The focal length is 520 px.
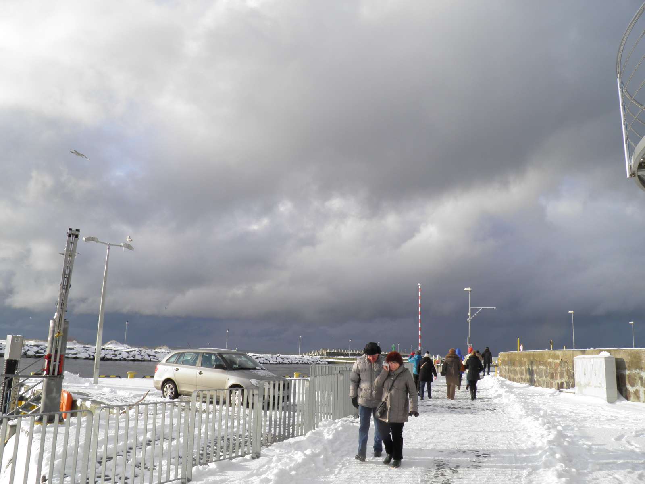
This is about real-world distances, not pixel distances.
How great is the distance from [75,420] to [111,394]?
40.0 feet

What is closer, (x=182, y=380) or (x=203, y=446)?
(x=203, y=446)

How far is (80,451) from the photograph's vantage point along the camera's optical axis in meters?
7.73

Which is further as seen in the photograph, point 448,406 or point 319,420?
point 448,406

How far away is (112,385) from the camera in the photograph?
794 inches

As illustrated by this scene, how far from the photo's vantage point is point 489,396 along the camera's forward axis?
743 inches

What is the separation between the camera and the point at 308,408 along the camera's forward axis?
9727 millimetres

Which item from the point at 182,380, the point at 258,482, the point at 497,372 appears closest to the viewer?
the point at 258,482

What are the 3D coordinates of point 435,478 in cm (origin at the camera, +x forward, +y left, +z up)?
(665, -145, -303)

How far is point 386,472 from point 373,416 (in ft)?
2.59

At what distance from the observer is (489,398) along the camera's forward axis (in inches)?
715

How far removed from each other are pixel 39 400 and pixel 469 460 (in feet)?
42.1

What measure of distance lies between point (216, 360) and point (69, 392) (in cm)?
448

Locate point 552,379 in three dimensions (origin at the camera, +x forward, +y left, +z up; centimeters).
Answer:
(2006, -889, -533)

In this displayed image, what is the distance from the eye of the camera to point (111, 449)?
27.3 feet

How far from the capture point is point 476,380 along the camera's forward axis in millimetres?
17109

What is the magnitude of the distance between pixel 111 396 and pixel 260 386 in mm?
9549

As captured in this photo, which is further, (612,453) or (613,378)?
(613,378)

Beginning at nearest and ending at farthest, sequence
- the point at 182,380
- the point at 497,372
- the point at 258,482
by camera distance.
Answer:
1. the point at 258,482
2. the point at 182,380
3. the point at 497,372

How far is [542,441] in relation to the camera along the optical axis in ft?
28.9

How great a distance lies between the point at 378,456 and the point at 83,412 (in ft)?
14.3

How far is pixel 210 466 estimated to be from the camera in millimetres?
7035

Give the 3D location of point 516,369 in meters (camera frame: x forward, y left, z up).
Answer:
(26.27, -9.84, -6.47)
